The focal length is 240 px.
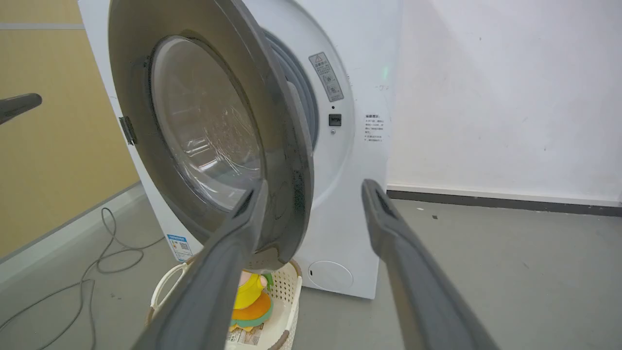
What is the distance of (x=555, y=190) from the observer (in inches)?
32.92

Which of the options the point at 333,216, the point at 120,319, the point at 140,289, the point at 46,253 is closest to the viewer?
the point at 333,216

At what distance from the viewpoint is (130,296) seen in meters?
0.69

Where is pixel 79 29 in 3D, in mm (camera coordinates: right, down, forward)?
(-895, -568, 879)

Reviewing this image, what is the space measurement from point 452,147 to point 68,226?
1521 mm

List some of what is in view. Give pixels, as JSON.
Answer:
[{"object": "door", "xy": [272, 97]}]

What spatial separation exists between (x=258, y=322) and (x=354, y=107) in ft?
1.74

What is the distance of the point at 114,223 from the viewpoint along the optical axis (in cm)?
103.0

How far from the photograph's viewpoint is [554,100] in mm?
719

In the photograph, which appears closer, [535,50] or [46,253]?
[535,50]

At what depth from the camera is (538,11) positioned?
2.071ft

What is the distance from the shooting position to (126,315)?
0.64 metres

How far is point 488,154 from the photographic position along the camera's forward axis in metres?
0.84

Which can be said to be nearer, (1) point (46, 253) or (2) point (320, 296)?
(2) point (320, 296)

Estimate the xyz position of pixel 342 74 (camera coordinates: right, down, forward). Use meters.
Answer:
(0.054, -0.164, 0.388)

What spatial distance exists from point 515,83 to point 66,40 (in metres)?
1.59

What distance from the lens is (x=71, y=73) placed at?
879mm

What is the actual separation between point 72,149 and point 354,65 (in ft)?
3.77
